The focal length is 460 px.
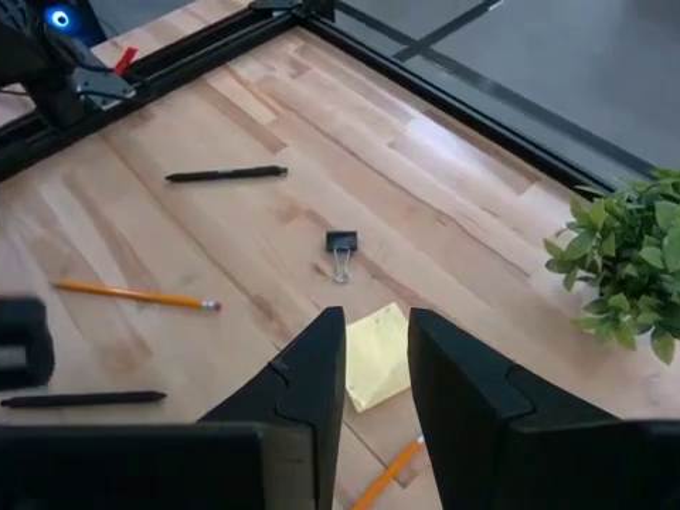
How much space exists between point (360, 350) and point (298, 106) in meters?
0.354

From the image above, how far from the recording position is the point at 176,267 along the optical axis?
0.481 meters

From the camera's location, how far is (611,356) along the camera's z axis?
1.347ft

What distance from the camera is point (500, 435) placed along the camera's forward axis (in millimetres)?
61

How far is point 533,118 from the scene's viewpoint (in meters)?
1.835

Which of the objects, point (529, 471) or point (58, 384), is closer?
point (529, 471)

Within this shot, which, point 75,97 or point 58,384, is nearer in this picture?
point 58,384

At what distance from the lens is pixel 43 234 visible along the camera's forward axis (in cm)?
51.2

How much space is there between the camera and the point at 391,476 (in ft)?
1.188

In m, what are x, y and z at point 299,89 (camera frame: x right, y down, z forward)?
(-0.056, -0.227, 0.635)

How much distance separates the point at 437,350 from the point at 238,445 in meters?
0.057

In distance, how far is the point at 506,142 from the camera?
0.553 m

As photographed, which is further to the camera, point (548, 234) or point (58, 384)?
point (548, 234)

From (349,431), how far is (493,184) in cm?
31.5

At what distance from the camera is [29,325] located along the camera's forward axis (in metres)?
0.224

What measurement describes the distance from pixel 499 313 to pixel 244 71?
48.6cm

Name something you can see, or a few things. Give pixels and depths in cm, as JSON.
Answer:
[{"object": "binder clip", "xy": [342, 254], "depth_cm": 48.0}]

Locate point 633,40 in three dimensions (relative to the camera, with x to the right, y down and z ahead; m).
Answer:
(1.342, -0.980, 2.084)
